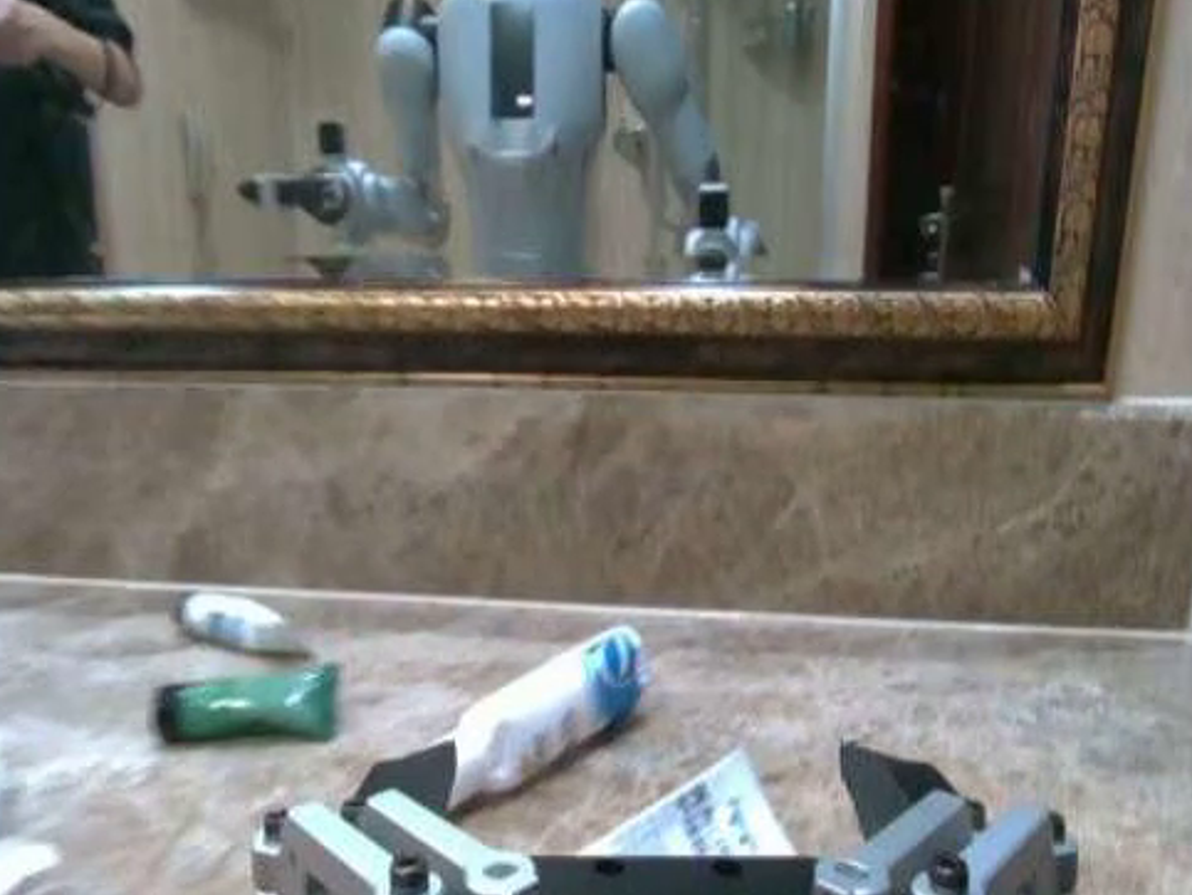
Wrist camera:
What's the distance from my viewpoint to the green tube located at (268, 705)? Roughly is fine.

46cm

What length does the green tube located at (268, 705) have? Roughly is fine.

10cm

